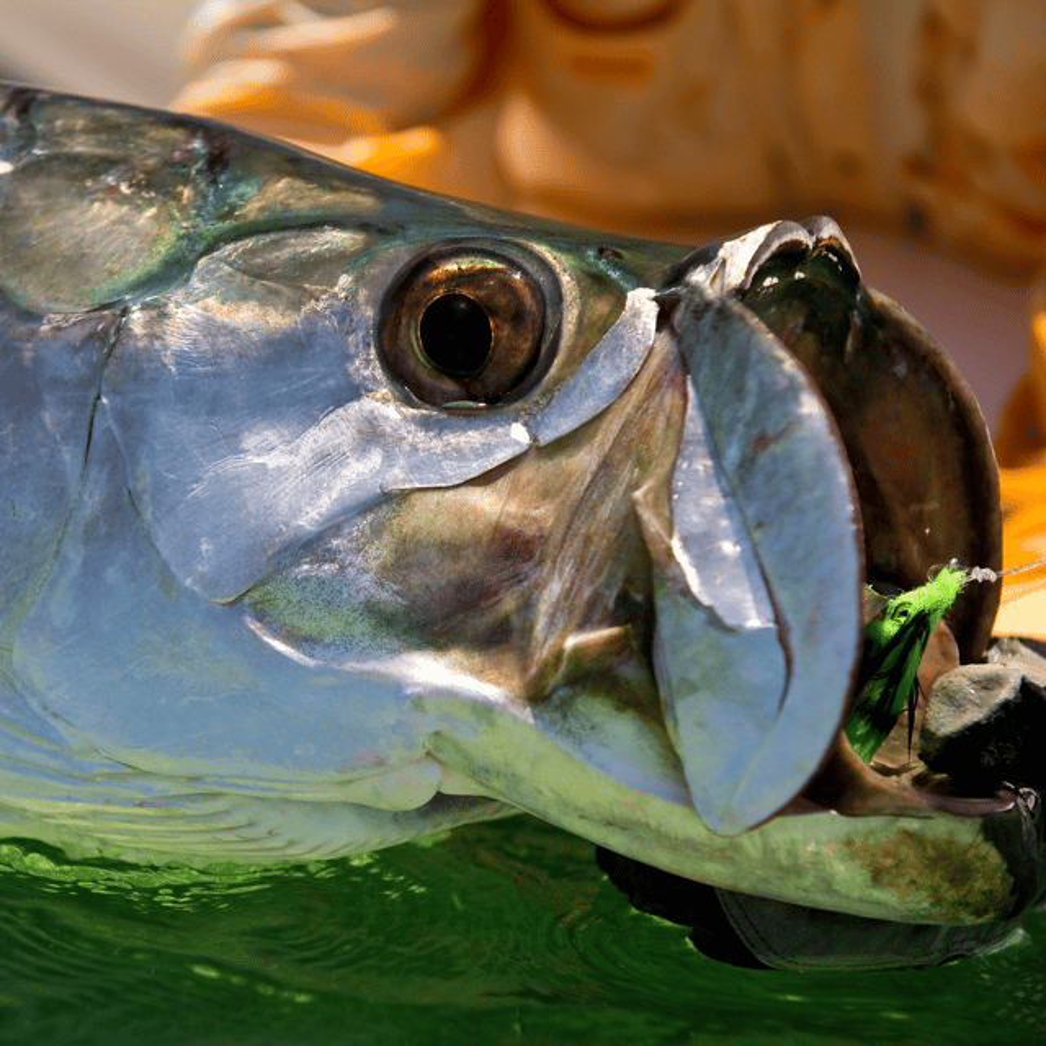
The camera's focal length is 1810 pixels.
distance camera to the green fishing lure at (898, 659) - 48 centimetres
